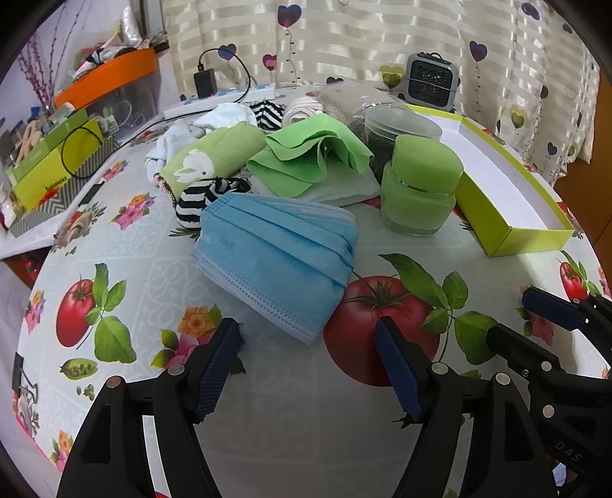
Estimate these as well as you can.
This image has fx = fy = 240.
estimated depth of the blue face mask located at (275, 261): 0.11 meters
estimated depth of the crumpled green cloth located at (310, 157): 0.16 meters
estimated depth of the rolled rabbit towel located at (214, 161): 0.19 meters
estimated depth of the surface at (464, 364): 0.10 meters
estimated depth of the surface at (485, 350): 0.11 meters
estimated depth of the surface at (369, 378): 0.11 meters
